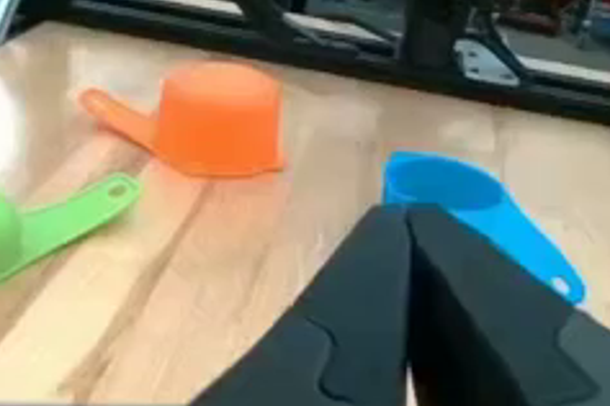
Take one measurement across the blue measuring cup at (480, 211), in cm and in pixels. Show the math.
True size ≈ 10.6 cm
Opposite edges: (390, 162), (562, 255)
Size in pixels = √((562 - 390)² + (255 - 162)²) = 196 px
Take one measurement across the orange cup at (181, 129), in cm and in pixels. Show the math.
True size ≈ 6.7 cm
Opposite edges: (181, 68), (181, 170)
Size in pixels = 170 - 68 = 102 px
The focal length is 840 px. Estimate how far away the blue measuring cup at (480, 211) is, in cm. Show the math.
Distance = focal length × true size / size in pixels = 840 × 10.6 / 196 = 45.4 cm
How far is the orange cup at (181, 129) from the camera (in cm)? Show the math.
Distance = focal length × true size / size in pixels = 840 × 6.7 / 102 = 55.2 cm
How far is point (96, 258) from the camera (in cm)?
41.4
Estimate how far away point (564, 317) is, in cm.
7.2
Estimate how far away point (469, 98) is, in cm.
72.9
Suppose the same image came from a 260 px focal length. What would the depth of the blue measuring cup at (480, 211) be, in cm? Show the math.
Distance = focal length × true size / size in pixels = 260 × 10.6 / 196 = 14.1 cm
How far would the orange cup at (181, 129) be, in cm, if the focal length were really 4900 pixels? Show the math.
Distance = focal length × true size / size in pixels = 4900 × 6.7 / 102 = 321.9 cm
